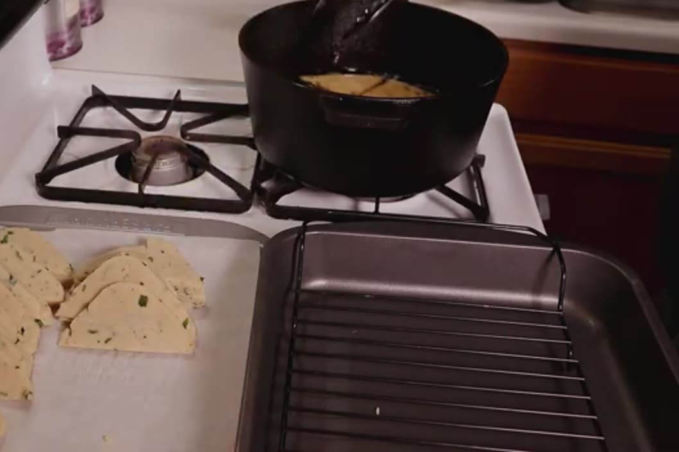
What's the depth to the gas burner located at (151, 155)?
4.0 feet
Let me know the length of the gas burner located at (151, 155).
0.7 feet
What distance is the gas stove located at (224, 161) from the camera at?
4.1 feet
